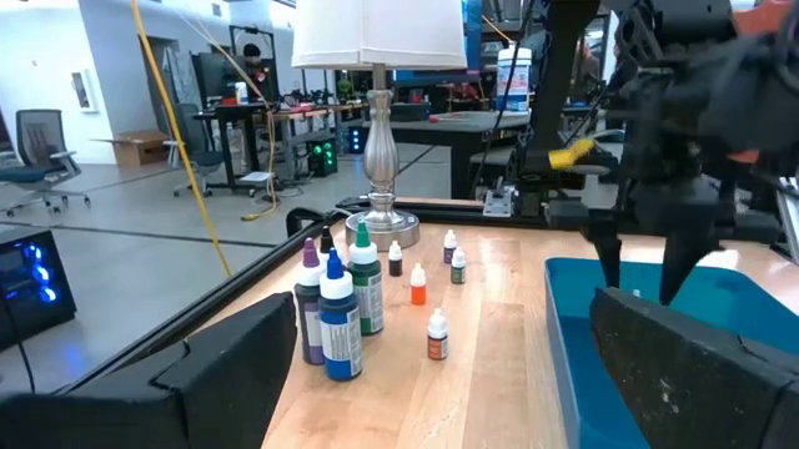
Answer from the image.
Is the left half of the image free of the part of the teal tray seen at (719, 297)?
yes
With y measured upward from the image's bottom edge, which of the small bottle seen at (437, 328) or the lamp comes first when sorting by y descending?
the lamp
